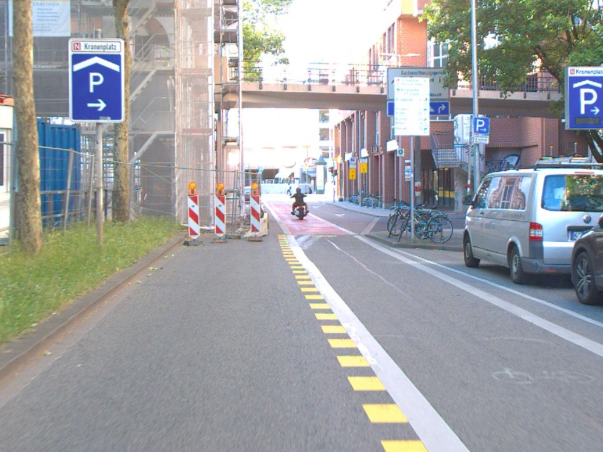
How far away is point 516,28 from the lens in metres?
25.9

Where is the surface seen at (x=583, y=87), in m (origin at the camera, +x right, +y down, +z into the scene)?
(7.13, -3.34, 23.53)

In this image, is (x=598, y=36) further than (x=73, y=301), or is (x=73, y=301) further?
(x=598, y=36)

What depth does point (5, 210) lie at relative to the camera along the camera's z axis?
18339 millimetres

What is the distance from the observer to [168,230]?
27.2 m

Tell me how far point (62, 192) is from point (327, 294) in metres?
9.69

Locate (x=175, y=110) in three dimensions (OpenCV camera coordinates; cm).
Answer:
(-409, -361, 3057)

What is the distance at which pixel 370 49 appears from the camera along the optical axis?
228 feet

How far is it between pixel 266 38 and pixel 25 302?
159 feet

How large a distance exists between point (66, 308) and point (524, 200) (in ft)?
26.8

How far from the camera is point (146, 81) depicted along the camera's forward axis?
3053 cm

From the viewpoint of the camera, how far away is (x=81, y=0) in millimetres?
30246

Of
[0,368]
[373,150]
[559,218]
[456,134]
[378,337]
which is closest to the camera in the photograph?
[0,368]

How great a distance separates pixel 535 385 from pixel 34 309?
17.5 feet

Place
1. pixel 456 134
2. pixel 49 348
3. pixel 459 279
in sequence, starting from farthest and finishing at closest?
pixel 456 134
pixel 459 279
pixel 49 348

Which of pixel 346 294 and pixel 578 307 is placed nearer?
pixel 578 307

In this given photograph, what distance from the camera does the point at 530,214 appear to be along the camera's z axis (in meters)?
15.3

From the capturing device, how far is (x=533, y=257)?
15.1 metres

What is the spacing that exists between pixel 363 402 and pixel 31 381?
104 inches

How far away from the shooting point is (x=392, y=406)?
6659 millimetres

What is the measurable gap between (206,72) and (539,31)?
39.1 ft

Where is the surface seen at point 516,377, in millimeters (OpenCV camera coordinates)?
(1768, 1190, 7753)

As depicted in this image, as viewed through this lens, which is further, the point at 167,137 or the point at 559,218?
the point at 167,137
